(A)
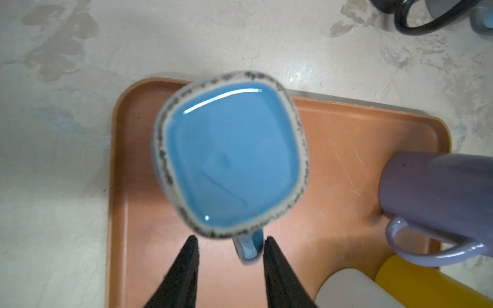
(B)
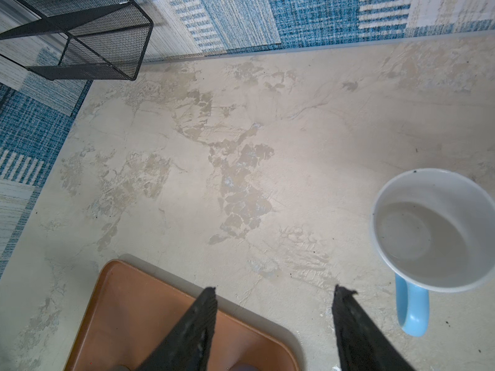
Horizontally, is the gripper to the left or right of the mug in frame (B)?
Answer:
Left.
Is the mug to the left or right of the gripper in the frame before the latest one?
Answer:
Right.
